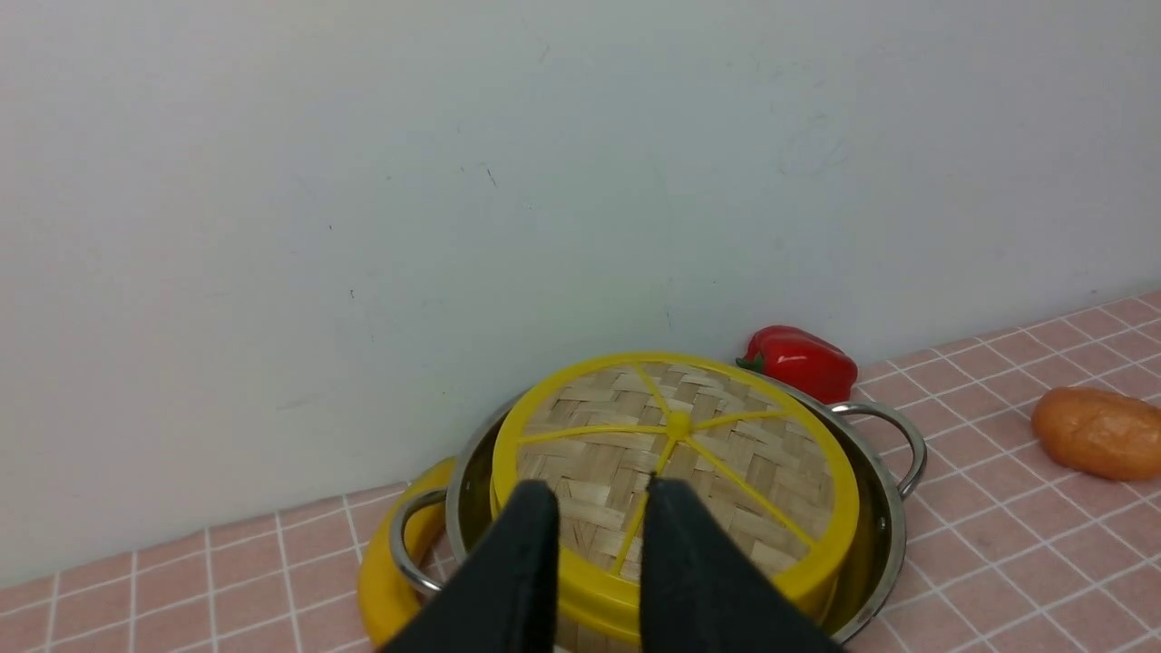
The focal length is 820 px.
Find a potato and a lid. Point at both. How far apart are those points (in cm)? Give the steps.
Potato: pixel (1094, 424), depth ≈ 60.0 cm
Lid: pixel (630, 415), depth ≈ 49.5 cm
Difference across the image ≈ 34.4 cm
Depth difference = 60.0 - 49.5 = 10.5 cm
Total distance = √(difference across the image² + depth difference²) = √(34.4² + 10.5²) = 36.0 cm
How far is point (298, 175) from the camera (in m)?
0.459
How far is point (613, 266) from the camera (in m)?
0.577
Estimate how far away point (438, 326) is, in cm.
54.9
